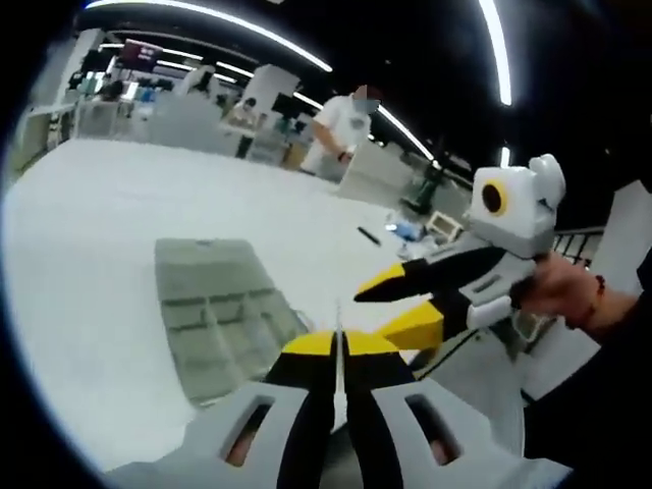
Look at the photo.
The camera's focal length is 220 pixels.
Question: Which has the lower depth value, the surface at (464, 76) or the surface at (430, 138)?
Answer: The surface at (464, 76).

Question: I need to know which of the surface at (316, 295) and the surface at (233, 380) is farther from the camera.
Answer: The surface at (316, 295).

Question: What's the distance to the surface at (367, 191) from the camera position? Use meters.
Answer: 1.4 m.

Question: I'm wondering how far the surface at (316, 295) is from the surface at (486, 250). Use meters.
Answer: 0.3 m.

